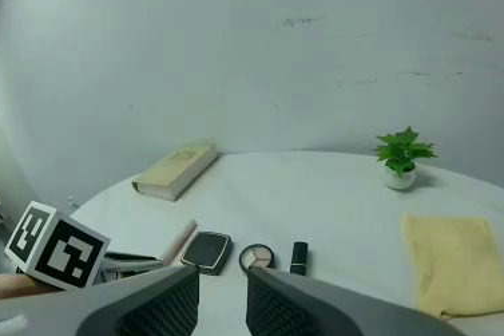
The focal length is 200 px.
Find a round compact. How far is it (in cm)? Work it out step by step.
Position in the image: (256, 256)
Endpoints: (239, 260), (273, 253)
Size in the image = √((273 − 239)² + (260 − 253)²) = 35 px
Actual size ≈ 4.9 cm
Depth = focal length × actual size / size in the image = 200 × 4.9 / 35 = 28.0 cm
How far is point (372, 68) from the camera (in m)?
0.366
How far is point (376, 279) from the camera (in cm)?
20.3
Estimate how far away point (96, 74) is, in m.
0.650
